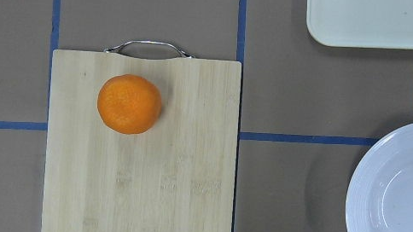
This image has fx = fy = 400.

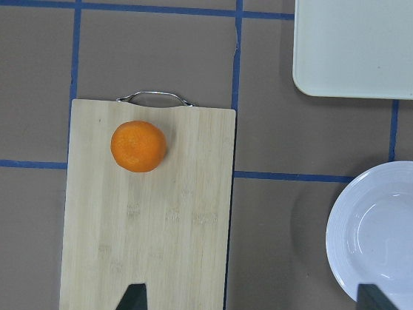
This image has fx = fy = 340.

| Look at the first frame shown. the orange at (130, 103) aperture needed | 7.3 centimeters |
